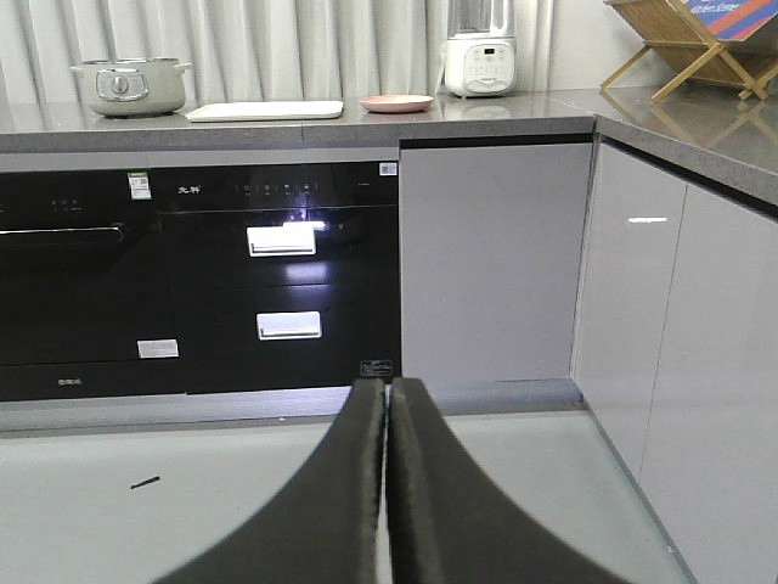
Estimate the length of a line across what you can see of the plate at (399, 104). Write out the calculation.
Actual size ≈ 17.4 cm
Edge pixels: (361, 104), (429, 104)
Size in the image = 429 - 361 = 68 px
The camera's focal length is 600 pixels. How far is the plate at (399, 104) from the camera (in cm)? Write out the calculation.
Distance from the camera = focal length · actual size / size in the image = 600 · 17.4 / 68 = 153.5 cm
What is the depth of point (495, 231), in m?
1.50
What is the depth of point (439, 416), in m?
0.10
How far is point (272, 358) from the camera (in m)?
1.62
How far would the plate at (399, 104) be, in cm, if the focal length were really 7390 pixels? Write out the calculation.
Distance from the camera = focal length · actual size / size in the image = 7390 · 17.4 / 68 = 1891.0 cm
